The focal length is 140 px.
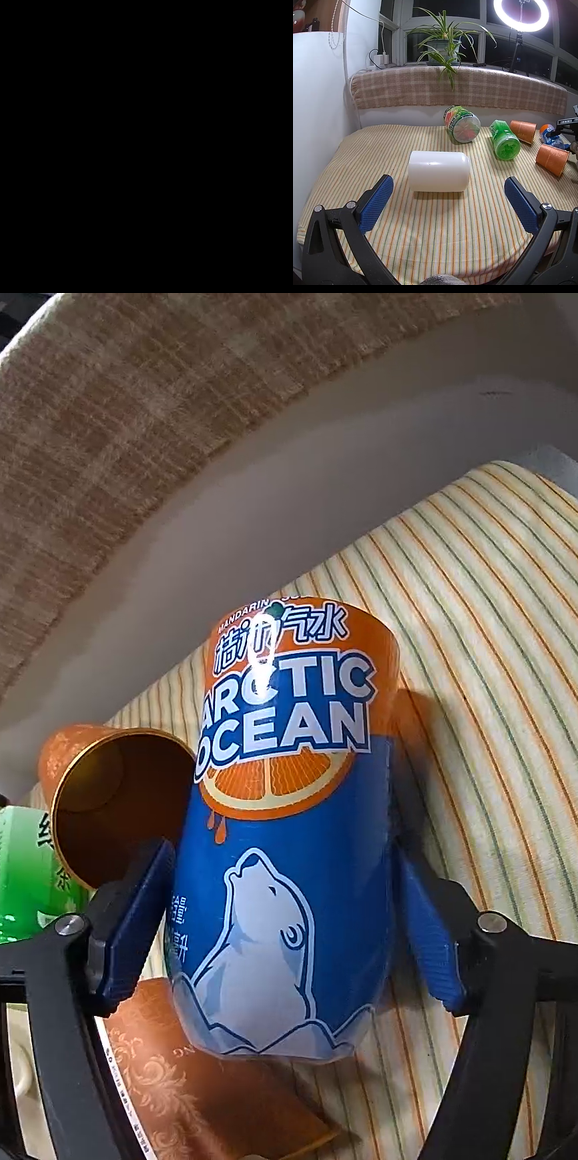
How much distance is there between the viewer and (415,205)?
21.5cm

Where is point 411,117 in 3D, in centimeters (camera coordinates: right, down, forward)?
(-8.6, -9.2, 48.1)

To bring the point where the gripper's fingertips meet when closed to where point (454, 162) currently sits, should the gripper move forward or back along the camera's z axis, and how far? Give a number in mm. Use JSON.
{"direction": "forward", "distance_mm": 77}

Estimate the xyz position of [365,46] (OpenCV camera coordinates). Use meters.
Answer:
(-0.341, -0.441, 0.450)

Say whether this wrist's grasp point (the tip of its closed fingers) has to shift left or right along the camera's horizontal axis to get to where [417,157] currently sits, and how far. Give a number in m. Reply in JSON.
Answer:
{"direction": "left", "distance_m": 0.040}

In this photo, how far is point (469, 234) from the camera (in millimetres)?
165

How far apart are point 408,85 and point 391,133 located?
16.8cm

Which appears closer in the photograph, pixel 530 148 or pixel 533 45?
pixel 530 148

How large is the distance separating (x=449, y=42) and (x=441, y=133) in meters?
0.29

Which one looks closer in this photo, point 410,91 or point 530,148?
point 530,148

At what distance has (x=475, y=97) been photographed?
0.43 meters

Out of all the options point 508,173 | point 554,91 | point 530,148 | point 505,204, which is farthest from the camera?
point 554,91

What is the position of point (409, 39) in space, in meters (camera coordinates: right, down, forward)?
(-0.257, -0.901, 0.925)

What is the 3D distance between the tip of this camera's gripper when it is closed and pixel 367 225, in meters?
0.09

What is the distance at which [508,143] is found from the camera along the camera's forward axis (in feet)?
0.90

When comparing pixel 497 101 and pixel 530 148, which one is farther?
pixel 497 101

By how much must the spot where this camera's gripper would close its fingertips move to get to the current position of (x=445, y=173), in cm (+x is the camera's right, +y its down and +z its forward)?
(0.3, 1.5, 7.2)

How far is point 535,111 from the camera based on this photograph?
0.44m

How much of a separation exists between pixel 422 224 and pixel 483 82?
0.43 m

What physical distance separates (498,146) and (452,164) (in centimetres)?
14.2

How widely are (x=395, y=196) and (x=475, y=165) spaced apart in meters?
0.18

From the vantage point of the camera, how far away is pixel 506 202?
0.21 meters

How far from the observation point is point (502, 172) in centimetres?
27.1

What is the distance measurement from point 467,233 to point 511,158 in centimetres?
21.1

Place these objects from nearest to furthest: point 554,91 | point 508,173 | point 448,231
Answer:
point 448,231, point 508,173, point 554,91

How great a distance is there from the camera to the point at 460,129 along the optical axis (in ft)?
1.11

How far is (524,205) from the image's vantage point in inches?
2.62
